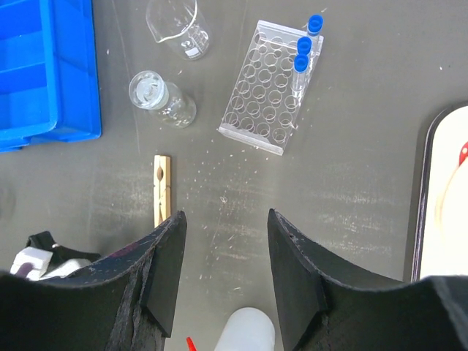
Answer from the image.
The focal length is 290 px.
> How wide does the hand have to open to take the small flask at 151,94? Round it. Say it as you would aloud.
four centimetres
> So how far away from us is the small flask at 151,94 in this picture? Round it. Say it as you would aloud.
twenty-eight centimetres
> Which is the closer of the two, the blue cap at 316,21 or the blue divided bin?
the blue cap
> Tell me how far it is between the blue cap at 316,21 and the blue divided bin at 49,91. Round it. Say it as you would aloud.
twenty-nine centimetres
